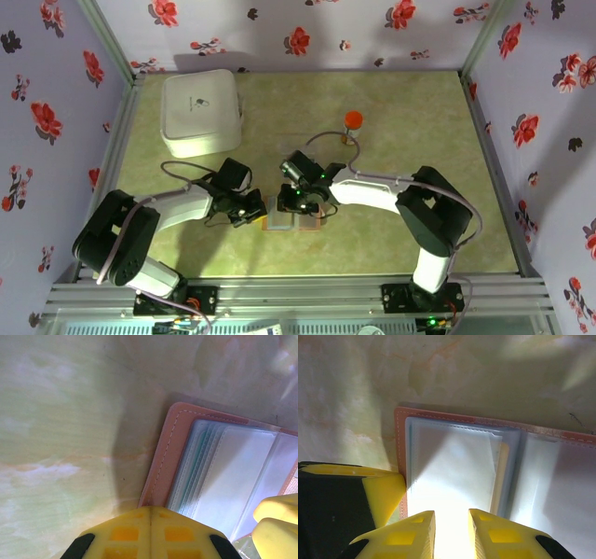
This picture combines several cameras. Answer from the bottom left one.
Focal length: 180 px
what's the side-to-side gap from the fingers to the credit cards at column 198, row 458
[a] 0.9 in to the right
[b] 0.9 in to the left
a
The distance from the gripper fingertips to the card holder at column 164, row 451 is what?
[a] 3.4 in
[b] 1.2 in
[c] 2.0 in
b
